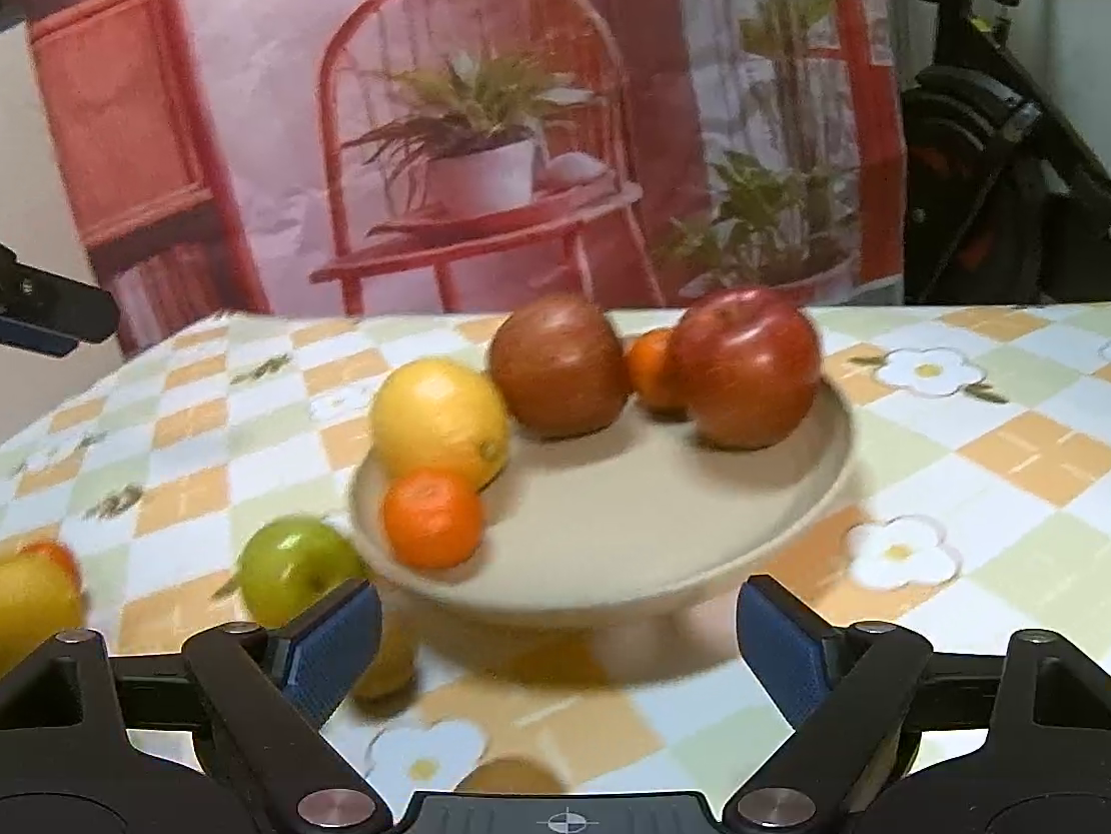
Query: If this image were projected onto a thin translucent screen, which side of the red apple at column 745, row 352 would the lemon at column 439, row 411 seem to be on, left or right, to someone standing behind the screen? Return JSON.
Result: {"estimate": "right"}
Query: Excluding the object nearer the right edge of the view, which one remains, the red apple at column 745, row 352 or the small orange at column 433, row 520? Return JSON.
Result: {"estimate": "the small orange"}
